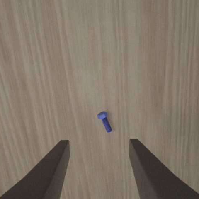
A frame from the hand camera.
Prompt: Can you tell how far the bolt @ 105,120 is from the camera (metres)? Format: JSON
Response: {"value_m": 0.279}

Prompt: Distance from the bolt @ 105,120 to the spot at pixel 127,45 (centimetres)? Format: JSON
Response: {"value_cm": 12.7}

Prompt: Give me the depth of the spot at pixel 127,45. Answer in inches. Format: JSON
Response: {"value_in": 10.1}

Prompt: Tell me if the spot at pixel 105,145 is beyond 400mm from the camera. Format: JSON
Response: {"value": false}

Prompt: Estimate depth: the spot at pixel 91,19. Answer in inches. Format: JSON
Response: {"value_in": 9.7}

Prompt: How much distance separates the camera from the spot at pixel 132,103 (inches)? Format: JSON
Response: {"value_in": 11.1}

